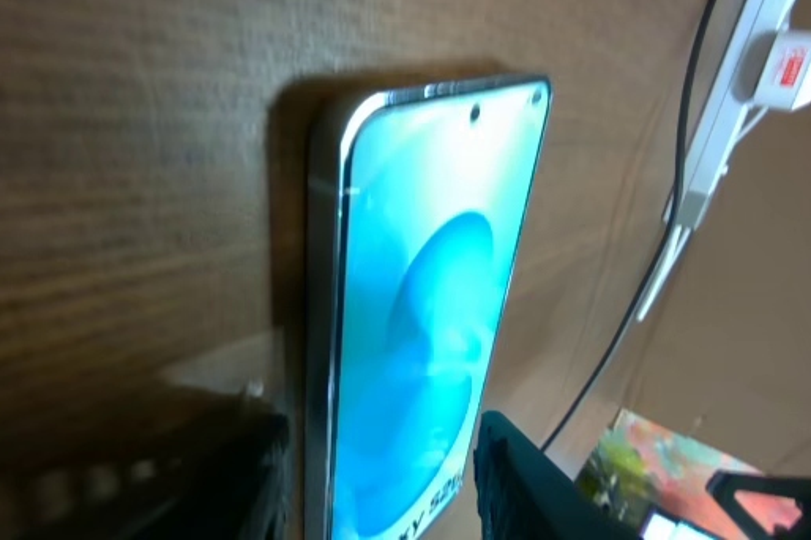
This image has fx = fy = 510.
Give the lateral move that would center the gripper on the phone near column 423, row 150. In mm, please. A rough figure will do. right: 7
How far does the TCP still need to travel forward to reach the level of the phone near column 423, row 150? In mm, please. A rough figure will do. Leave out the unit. 15
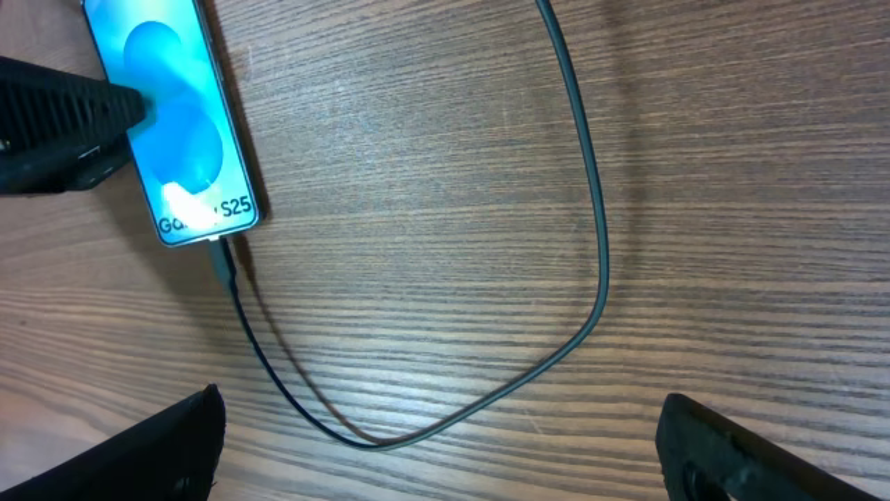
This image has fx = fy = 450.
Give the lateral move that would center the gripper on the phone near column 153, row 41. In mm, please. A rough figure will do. left: 157
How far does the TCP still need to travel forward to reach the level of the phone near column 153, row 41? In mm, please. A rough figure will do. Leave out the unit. 193
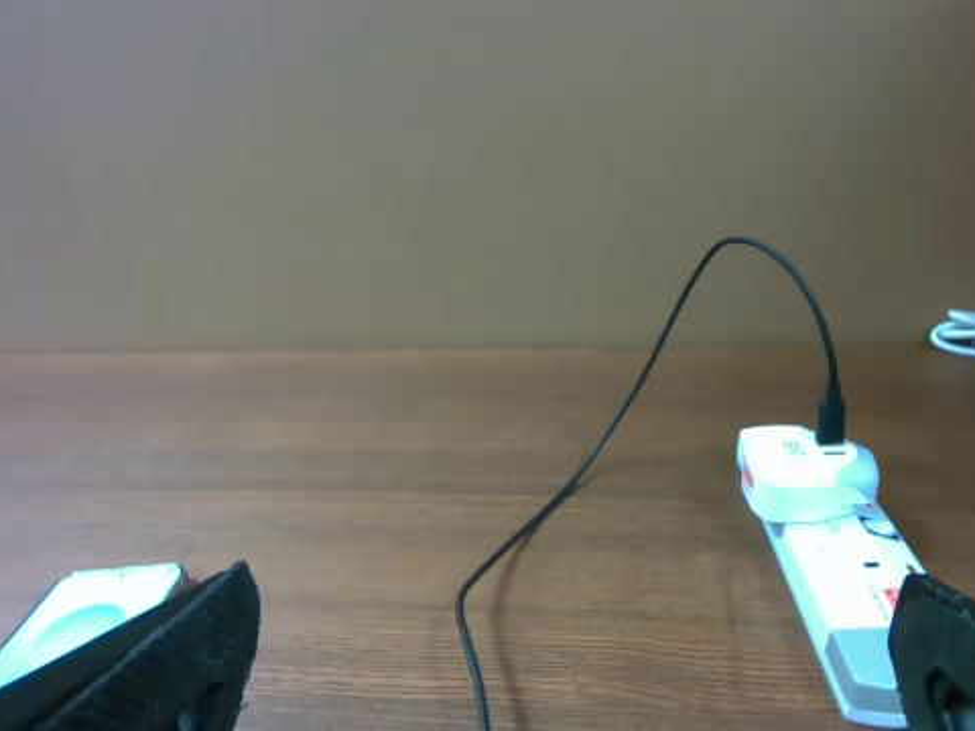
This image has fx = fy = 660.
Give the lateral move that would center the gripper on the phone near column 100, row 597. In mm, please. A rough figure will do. left: 251
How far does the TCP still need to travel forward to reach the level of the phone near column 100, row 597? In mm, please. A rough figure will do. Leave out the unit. 187
